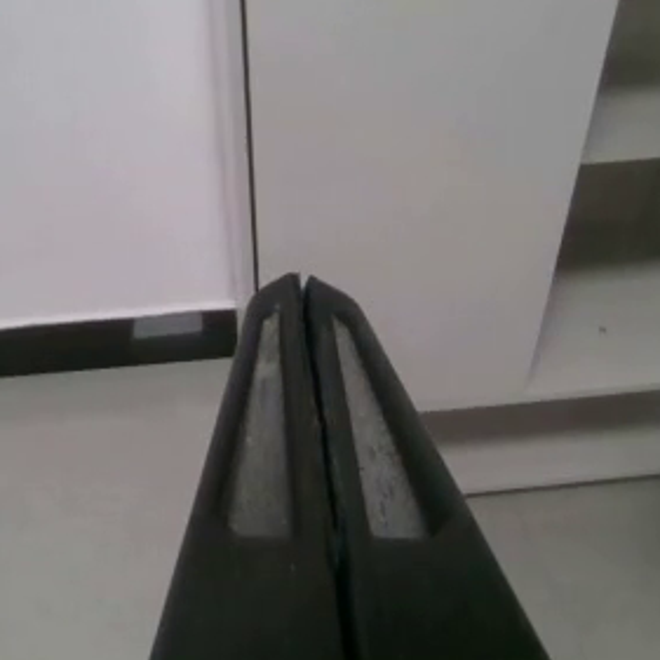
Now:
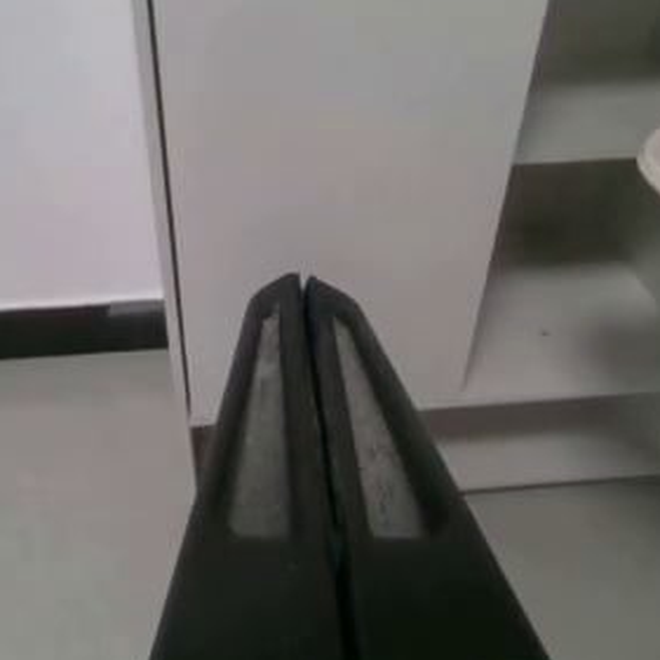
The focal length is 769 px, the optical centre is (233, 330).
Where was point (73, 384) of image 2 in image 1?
[136, 392]
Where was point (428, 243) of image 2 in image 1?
[498, 241]
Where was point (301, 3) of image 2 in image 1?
[384, 14]
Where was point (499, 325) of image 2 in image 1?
[556, 324]
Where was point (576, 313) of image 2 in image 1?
[632, 311]
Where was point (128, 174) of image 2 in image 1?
[190, 187]
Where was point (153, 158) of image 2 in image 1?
[240, 165]
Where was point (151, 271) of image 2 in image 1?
[210, 281]
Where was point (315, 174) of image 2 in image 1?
[392, 177]
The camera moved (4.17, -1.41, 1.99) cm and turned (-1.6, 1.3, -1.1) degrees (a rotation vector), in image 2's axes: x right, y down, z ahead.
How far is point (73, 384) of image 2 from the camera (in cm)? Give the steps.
Same point in image 1: (136, 392)
Lens distortion: small
With the camera's turn undone = (136, 392) rotated by (1.6, -1.3, 1.1) degrees = (117, 369)
Parallax in x = 117 - 73 = 44 px
Pixels from centre = 117 - 233 = -116 px
Depth = (focal length * move right - pixels from centre * move ahead) / parallax = (769 * 4.17 - (-116) * 1.99) / 44 = (3206.73 - (-230.84)) / 44 = 3437.57 / 44 = 78.1 cm
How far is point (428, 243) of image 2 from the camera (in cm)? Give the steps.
Same point in image 1: (498, 241)
Lens distortion: small
With the camera's turn undone = (498, 241) rotated by (1.6, -1.3, 1.1) degrees = (481, 225)
Parallax in x = 481 - 428 = 53 px
Pixels from centre = 481 - 233 = 248 px
Depth = (focal length * move right - pixels from centre * move ahead) / parallax = (769 * 4.17 - 248 * 1.99) / 53 = (3206.73 - 493.52) / 53 = 2713.21 / 53 = 51.2 cm
